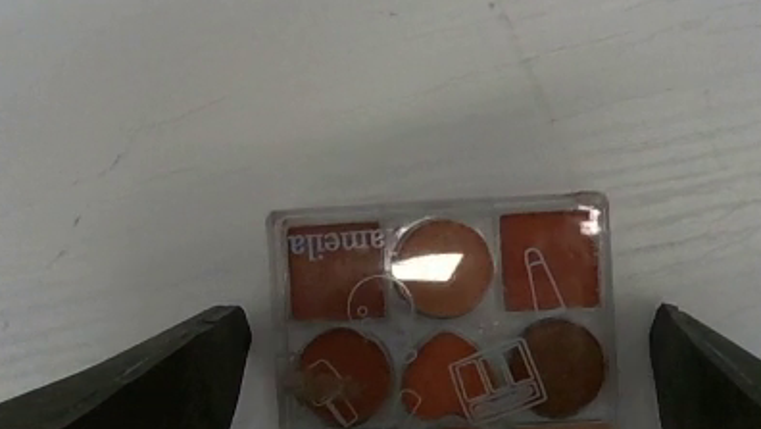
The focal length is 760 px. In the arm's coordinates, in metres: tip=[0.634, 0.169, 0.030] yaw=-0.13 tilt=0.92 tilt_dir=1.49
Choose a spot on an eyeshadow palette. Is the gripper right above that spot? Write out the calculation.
Eyeshadow palette: pixel (446, 378)
Going straight down, the gripper lands at: (447, 330)
Error right in the picture ≈ 0.000 m
Error up in the picture ≈ -0.010 m
Picture right, in the arm's axes = (cos(yaw), sin(yaw)) = (cos(-0.13), sin(-0.13)) = (0.992, -0.130)
Picture up, in the arm's axes = (-sin(yaw), cos(yaw)) = (0.130, 0.992)
Move = error right × picture right + error up × picture up = 0.000 × (0.992, -0.130) + (-0.010) × (0.130, 0.992) = (-0.001, -0.010) m
Goal = tip + move = (0.634, 0.169) + (-0.001, -0.010) = (0.633, 0.159) m
Distance to move = √((-0.001)² + (-0.010)²) = 0.010 m
Lined up (within 0.02 m)? 0.010 < 0.02, so yes
